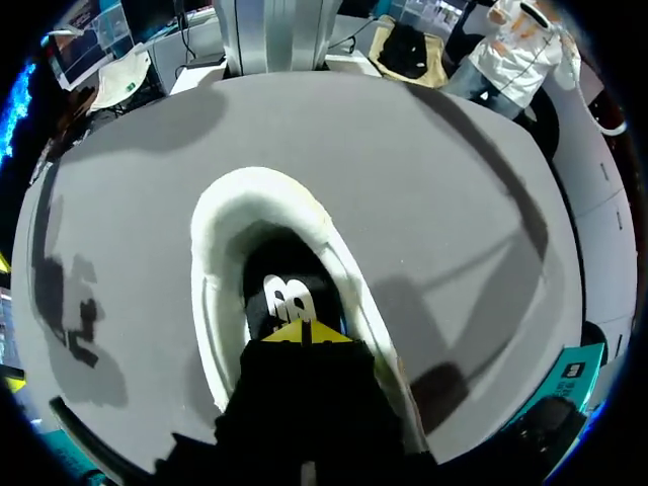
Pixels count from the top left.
1. Compute the norm of the vector from the black insole at <286, 296> to the point at <390, 285>.
They're about 4.1 inches apart.
2. Estimate the distance from the camera to the black insole at <286, 296>.
Close to 4.3 inches.
3. What's the camera depth reading for the point at <491, 308>?
It's about 7.2 inches away.
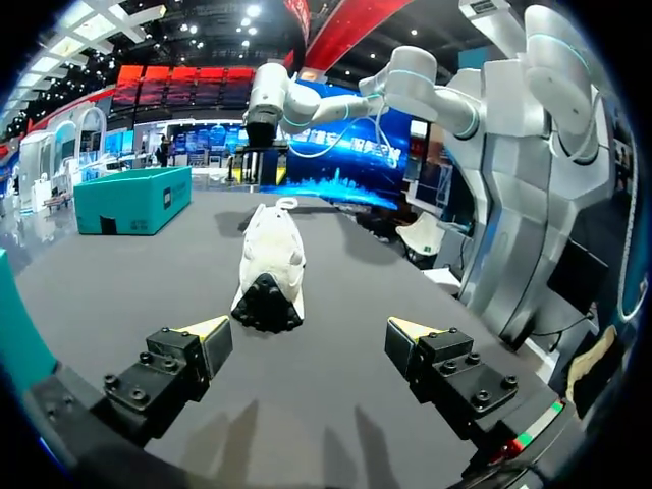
4. Compute the norm of the vector from the point at <149, 267> to the white shoe at <270, 266>.
They're about 10.6 inches apart.
5. Estimate the distance from the camera to the white shoe at <270, 266>.
Close to 8.3 inches.
6. What's the camera depth reading for the point at <308, 138>?
It's about 90.8 inches away.
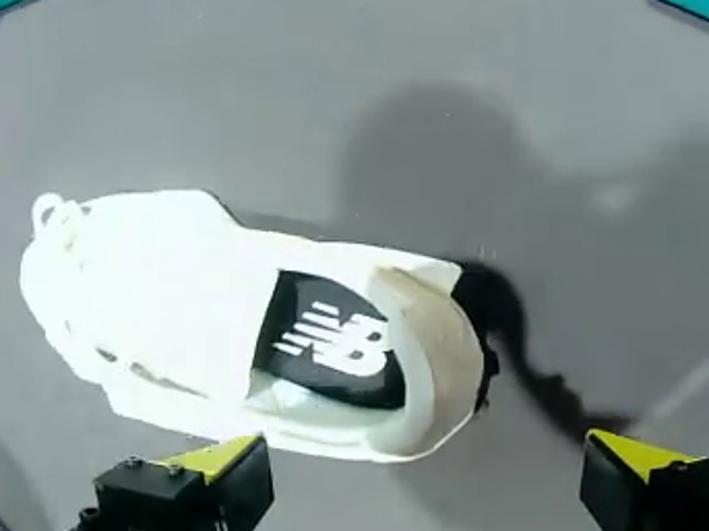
7. Compute the norm of the vector from the point at <619, 199> to the dark insole at <331, 341>.
They're about 6.8 inches apart.
8. Estimate the distance from the camera to the dark insole at <331, 341>.
Close to 8.0 inches.
9. What's the camera depth reading for the point at <619, 199>?
It's about 8.2 inches away.
